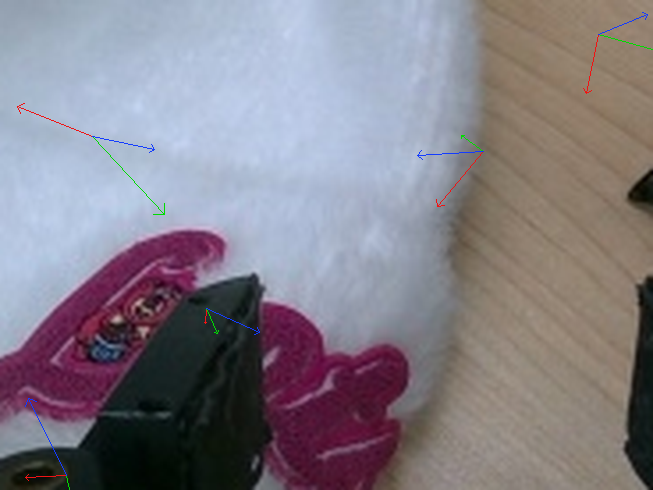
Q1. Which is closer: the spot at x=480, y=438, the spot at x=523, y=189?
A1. the spot at x=480, y=438

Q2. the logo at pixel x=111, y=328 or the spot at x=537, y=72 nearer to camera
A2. the logo at pixel x=111, y=328

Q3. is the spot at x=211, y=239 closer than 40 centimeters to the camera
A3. yes

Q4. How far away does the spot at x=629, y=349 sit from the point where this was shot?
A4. 16.1 centimeters

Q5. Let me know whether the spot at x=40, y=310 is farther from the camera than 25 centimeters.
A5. no

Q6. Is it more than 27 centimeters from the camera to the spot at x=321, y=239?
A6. no

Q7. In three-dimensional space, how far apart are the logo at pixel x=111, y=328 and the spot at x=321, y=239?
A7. 4.1 centimeters

